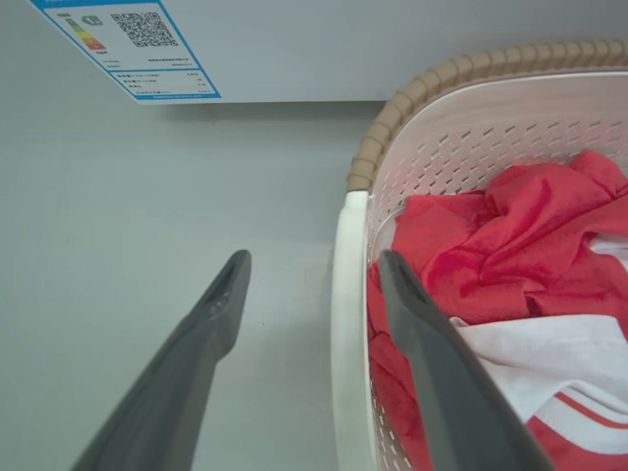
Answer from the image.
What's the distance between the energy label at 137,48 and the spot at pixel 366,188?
191 mm

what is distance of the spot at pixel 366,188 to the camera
123 mm

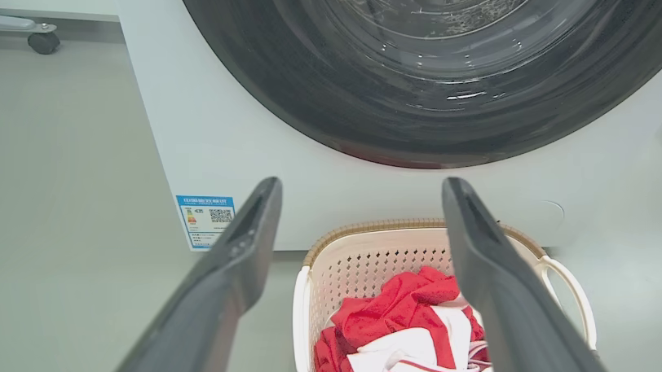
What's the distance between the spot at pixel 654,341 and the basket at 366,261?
441 mm

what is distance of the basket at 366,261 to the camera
508 mm

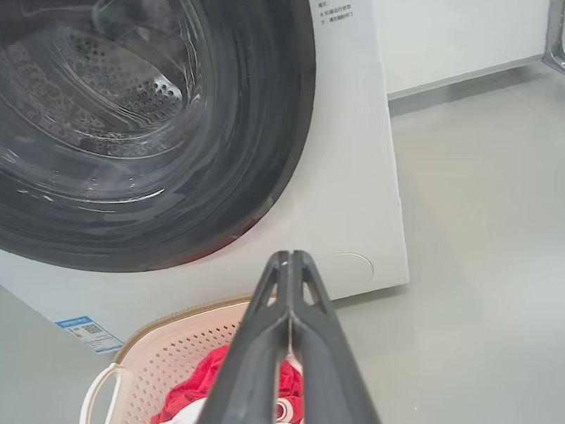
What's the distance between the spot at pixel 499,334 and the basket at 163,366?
510 mm

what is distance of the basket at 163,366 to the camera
511 mm

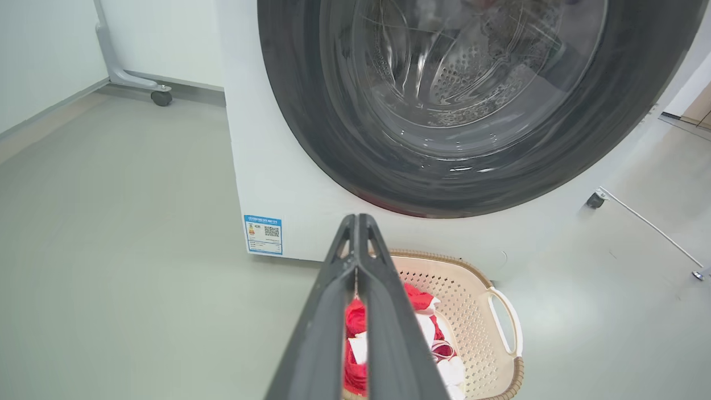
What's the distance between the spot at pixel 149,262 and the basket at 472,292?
643 mm

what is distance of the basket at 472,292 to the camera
497 mm

